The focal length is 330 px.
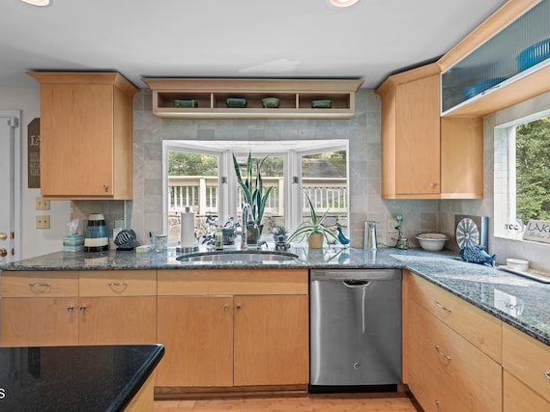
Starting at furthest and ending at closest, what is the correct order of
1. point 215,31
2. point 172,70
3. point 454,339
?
point 172,70 → point 215,31 → point 454,339

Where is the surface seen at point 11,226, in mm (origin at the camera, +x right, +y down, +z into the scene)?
(-2235, 172, 2867)

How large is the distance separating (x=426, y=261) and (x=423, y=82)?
1288 millimetres

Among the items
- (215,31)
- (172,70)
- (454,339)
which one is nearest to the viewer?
(454,339)

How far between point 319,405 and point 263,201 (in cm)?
156

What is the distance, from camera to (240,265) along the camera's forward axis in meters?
2.12

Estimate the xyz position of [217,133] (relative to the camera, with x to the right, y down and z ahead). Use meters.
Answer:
(-0.50, -0.63, 2.88)

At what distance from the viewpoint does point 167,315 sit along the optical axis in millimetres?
2147

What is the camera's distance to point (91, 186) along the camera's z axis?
8.26 feet

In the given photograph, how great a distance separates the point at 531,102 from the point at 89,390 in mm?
2401

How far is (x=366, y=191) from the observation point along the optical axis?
2877mm

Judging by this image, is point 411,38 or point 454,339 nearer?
point 454,339

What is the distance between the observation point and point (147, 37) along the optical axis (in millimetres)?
1996

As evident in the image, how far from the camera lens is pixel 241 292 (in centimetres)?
215

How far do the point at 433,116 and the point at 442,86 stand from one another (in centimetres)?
21

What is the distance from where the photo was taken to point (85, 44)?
2103 mm

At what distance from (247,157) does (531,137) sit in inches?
83.3

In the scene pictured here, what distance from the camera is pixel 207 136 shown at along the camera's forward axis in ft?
9.44

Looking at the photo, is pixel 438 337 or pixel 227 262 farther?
pixel 227 262

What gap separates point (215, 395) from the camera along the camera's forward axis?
2211mm

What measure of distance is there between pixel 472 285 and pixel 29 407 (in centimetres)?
171

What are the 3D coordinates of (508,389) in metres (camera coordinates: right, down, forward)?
(0.84, 0.66, 1.17)
